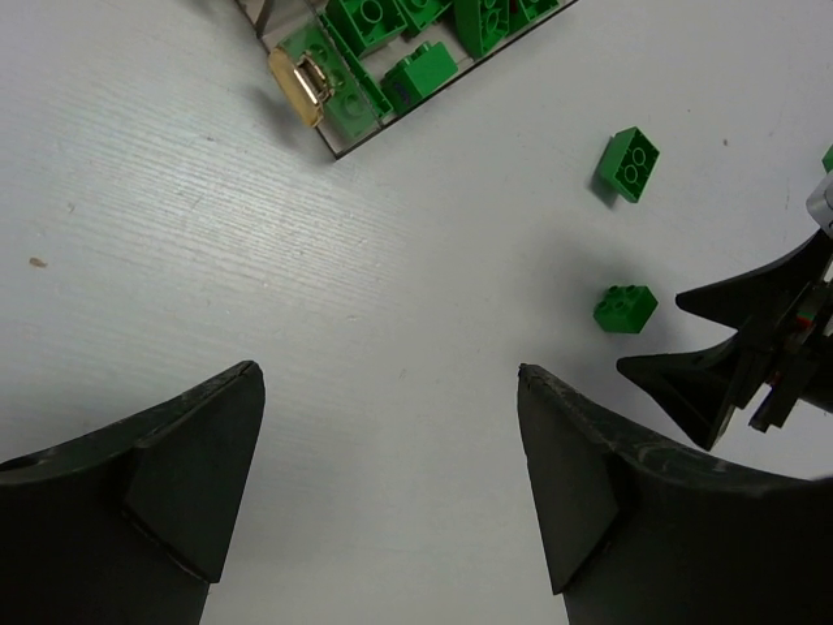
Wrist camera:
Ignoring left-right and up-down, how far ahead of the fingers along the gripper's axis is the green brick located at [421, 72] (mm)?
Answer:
203 mm
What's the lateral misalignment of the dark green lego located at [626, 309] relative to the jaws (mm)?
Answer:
164 mm right
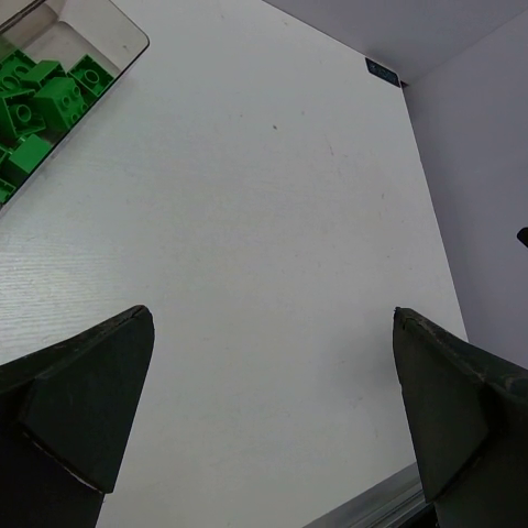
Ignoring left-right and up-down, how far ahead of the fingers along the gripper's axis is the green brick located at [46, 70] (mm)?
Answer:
271 mm
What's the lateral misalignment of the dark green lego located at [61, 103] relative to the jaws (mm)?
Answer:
179 mm left
